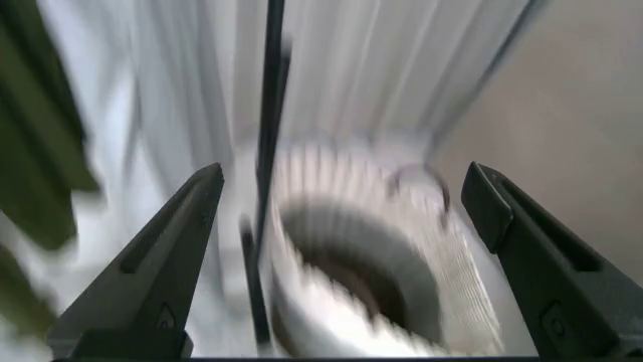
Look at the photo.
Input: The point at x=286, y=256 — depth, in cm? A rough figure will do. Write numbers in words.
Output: Fifty-seven centimetres
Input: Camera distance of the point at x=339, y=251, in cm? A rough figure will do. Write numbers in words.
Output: Ninety-four centimetres
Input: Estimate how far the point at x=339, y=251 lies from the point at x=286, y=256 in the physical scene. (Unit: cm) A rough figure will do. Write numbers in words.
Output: Thirty-nine centimetres
